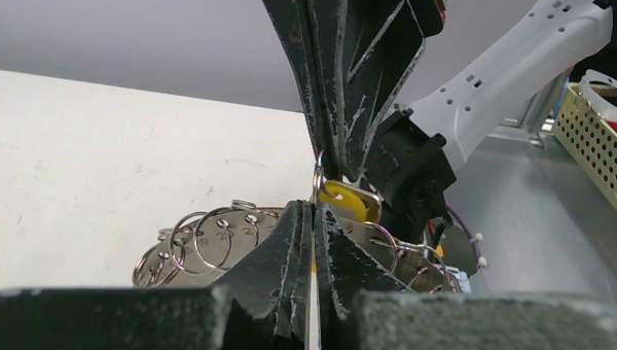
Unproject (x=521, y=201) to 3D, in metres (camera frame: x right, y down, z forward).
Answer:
(0.285, 0.035, 0.590)

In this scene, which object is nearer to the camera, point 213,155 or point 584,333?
point 584,333

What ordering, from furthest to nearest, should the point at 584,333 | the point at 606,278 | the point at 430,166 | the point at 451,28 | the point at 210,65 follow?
the point at 210,65 > the point at 451,28 > the point at 606,278 > the point at 430,166 > the point at 584,333

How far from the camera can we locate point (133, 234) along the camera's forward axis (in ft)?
1.53

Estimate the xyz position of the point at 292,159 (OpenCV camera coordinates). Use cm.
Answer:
(-2.1, -2.2, 59.5)

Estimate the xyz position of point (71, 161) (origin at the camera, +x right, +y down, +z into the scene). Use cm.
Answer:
(-28.5, -1.7, 54.0)

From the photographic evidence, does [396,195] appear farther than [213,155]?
No

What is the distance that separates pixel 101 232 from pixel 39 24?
0.43 metres

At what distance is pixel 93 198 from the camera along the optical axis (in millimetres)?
500

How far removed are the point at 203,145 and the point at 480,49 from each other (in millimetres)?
432

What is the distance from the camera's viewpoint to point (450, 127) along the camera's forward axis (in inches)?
15.77

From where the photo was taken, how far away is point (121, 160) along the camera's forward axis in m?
0.55

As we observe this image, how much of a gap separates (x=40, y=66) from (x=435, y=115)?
66.8 cm

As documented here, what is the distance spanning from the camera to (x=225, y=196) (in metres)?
0.53

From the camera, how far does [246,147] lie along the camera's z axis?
1.974 ft

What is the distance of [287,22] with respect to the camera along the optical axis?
16.5 cm

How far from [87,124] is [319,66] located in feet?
1.74

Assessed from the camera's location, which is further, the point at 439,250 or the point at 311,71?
the point at 439,250

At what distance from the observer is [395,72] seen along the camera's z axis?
0.19 meters

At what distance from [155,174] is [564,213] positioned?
0.52 meters

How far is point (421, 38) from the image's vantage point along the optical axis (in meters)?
0.19

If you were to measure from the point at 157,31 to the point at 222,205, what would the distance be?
337 mm

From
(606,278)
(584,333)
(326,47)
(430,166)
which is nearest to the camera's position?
(584,333)
